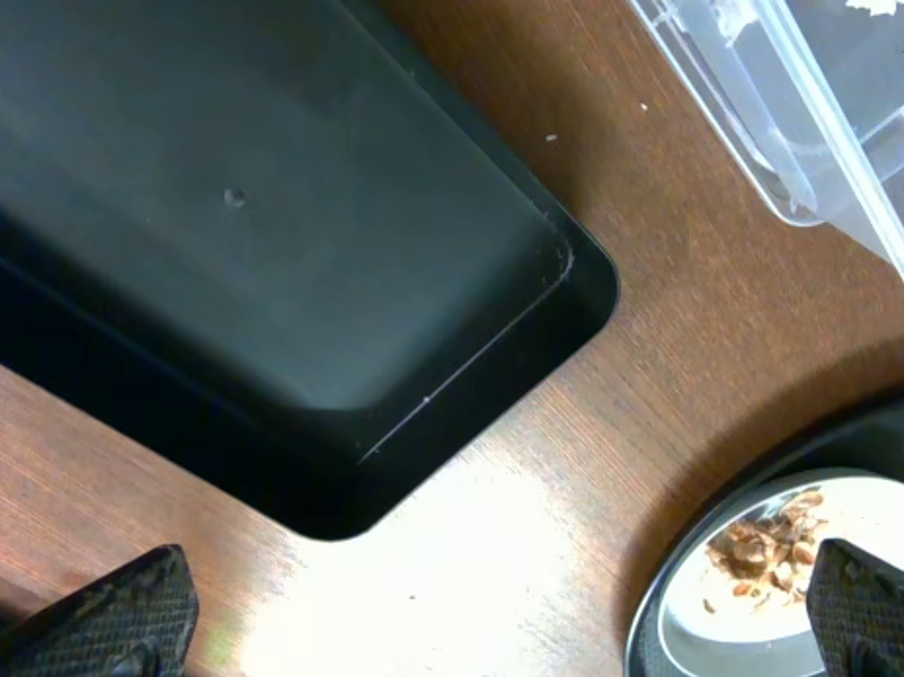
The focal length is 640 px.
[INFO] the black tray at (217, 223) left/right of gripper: left
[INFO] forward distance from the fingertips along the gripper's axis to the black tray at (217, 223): 7.4 inches
